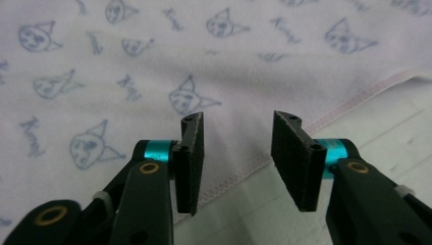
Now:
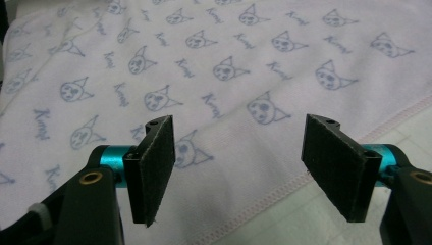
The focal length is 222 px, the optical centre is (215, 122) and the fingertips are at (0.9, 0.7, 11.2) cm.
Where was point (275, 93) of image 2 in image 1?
[279, 55]
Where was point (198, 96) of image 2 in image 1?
[188, 54]
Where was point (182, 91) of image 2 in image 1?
[170, 47]
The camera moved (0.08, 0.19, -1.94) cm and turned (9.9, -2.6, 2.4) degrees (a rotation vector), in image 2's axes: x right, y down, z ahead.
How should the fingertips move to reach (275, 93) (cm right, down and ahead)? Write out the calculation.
Match in image 1: (279, 55)
Lens distortion: small
With the camera's turn undone = (279, 55) rotated by (-9.9, 2.6, -2.4) degrees = (285, 92)
Disparity in x = 285 - 275 = 10 px
Pixels from centre = 285 - 215 = 70 px
Depth = (focal length * move right - pixels from centre * move ahead) / disparity = (222 * 0.08 - 70 * (-1.94)) / 10 = (17.76 - (-135.8)) / 10 = 153.56 / 10 = 15.4 cm
Right of the camera = (x - centre x) * depth / focal length = (275 - 215) * 15.4 / 222 = 4.2 cm
Down from the camera = (y - centre y) * depth / focal length = (93 - 122) * 15.4 / 222 = -2.0 cm
From the fingertips = (right, down, depth) - fingertips = (4.2, -2.0, 15.4) - (0.9, 0.7, 11.2) = (3.3, -2.7, 4.2) cm
If I closed now, would that point be between the fingertips? no
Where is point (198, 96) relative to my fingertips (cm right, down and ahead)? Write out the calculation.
Match in image 1: (188, 54)
Lens distortion: small
With the camera's turn undone = (188, 54) rotated by (-9.9, 2.6, -2.4) degrees = (197, 95)
Disparity in x = 197 - 198 = -1 px, too small to triangulate
Depth by eye ≈ 16.7 cm
Right of the camera = (x - centre x) * depth / focal length = (198 - 215) * 16.7 / 222 = -1.3 cm
Down from the camera = (y - centre y) * depth / focal length = (96 - 122) * 16.7 / 222 = -2.0 cm
From the fingertips = (right, down, depth) - fingertips = (-1.3, -2.0, 16.7) - (0.9, 0.7, 11.2) = (-2.2, -2.7, 5.5) cm
If I closed now, would that point be between the fingertips? no
